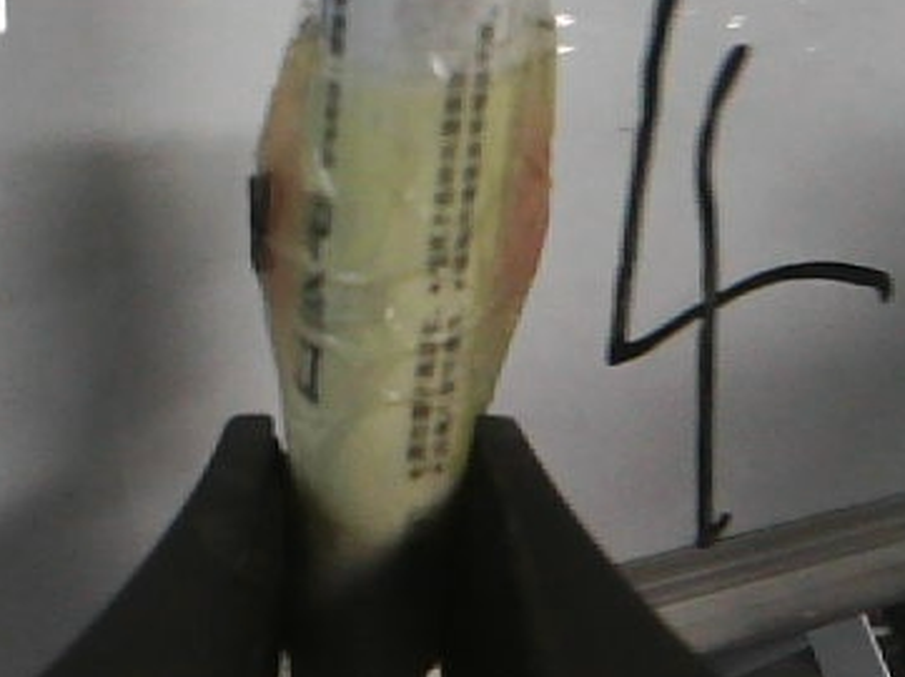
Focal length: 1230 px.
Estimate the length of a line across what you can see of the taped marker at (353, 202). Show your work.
Physical size ≈ 2.4 cm
Endpoints: (249, 195), (546, 215)
Size in the image = √((546 - 249)² + (215 - 195)²) = 298 px
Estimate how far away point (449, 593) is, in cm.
10.1
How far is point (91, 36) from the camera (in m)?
0.13
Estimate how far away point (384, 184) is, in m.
0.09
